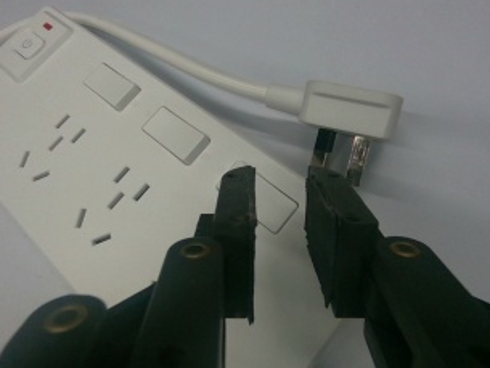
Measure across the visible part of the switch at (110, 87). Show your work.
Real span ≈ 1.3 cm
Opposite edges: (103, 97), (120, 76)
Span in pixels = √((120 − 103)² + (97 − 76)²) = 27 px
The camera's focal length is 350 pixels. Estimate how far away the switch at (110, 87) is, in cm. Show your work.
Depth = focal length × real span ÷ span in pixels = 350 × 1.3 ÷ 27 = 16.9 cm
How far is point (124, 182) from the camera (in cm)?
14.0
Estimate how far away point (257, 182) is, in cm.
12.9
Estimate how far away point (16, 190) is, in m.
0.150
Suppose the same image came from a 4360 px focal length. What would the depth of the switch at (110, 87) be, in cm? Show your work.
Depth = focal length × real span ÷ span in pixels = 4360 × 1.3 ÷ 27 = 209.9 cm
